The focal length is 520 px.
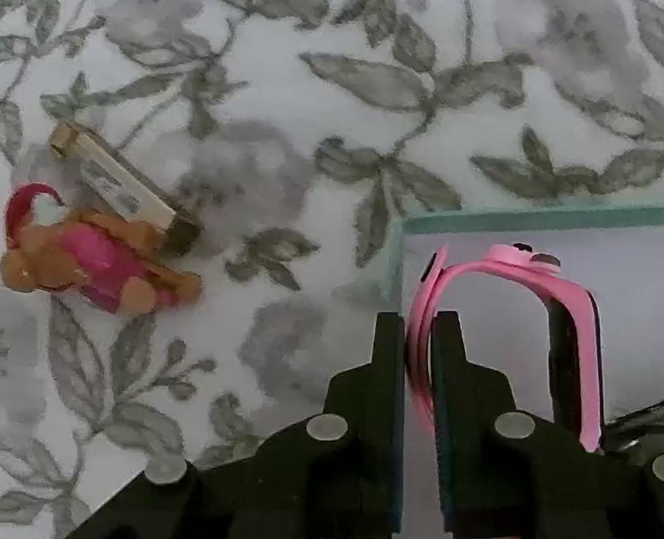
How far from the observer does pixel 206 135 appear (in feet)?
0.659

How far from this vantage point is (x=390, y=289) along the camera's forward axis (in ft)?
0.576

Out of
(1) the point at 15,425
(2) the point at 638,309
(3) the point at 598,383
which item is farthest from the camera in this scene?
(1) the point at 15,425

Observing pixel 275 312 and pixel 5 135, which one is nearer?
pixel 275 312

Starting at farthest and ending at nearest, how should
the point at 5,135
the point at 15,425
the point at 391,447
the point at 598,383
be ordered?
the point at 5,135 → the point at 15,425 → the point at 598,383 → the point at 391,447

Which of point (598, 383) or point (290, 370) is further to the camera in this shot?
point (290, 370)

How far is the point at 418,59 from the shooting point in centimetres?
19.7

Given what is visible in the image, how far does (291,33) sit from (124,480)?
19.7cm

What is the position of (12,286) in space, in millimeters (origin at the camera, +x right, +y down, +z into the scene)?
(-118, 10, 164)

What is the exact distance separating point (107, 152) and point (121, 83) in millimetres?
50

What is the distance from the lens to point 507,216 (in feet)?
0.487

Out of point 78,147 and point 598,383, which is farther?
point 78,147

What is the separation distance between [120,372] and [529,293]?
15.3cm

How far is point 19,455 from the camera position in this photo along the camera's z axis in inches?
7.12

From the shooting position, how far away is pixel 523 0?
0.650 ft

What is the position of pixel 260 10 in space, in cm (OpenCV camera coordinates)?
(-3.6, -11.7, 21.5)

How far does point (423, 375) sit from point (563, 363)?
38mm

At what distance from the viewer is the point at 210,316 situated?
0.184m

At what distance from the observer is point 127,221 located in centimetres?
17.2

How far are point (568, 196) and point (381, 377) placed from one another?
120 mm

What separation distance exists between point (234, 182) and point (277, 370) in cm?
7.2

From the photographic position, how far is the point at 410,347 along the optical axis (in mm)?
119

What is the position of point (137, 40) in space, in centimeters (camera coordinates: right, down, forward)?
(-9.9, -10.7, 22.2)
